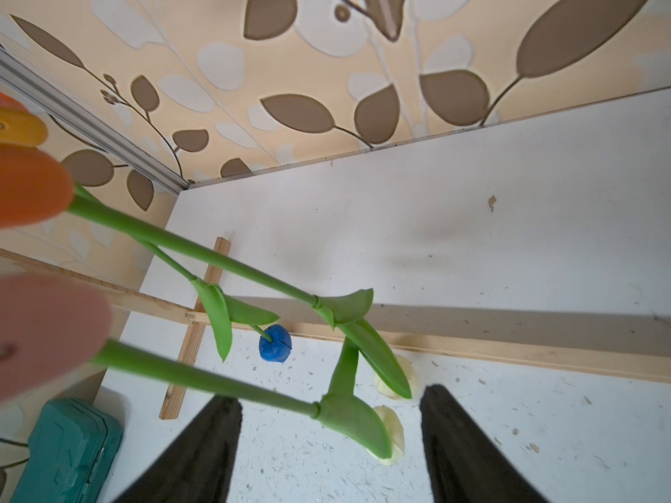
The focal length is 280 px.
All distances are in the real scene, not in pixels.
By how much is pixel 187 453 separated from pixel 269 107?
1.362ft

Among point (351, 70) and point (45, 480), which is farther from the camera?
point (45, 480)

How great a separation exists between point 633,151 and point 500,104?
131 mm

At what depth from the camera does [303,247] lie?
0.43 m

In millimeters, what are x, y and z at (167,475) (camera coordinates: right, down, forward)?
(-37, 46, 61)

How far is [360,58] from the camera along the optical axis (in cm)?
31.6

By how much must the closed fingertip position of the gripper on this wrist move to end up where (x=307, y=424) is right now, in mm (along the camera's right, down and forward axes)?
(-30, 138, 233)

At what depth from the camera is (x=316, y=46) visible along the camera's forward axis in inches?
12.29

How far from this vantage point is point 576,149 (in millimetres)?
311

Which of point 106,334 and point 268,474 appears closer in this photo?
point 106,334

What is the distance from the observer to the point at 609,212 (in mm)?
277

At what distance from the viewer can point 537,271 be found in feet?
0.93

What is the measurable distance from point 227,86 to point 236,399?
40.0cm

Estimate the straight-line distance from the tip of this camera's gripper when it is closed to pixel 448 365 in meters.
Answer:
0.23

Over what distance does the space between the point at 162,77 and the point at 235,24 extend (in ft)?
0.52

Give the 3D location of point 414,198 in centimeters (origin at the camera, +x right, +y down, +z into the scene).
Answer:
(10.4, -6.6, 37.8)

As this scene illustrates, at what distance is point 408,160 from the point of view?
0.41 m

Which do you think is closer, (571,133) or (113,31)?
(571,133)

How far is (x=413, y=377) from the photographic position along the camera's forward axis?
0.29m

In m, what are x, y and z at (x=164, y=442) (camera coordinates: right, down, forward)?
(-0.257, 0.266, 0.415)

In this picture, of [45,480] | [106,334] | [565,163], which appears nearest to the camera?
[106,334]

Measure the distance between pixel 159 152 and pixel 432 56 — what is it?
53.2 centimetres

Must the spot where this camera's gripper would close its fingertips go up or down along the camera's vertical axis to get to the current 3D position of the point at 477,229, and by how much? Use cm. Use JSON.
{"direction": "up", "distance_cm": 7.3}

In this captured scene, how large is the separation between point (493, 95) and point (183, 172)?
58.5cm

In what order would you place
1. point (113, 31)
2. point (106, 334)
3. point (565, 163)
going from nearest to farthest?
point (106, 334)
point (565, 163)
point (113, 31)

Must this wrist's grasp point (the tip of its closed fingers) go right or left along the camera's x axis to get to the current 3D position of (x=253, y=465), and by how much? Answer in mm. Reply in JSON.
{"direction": "left", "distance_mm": 96}

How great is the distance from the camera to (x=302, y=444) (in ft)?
1.06
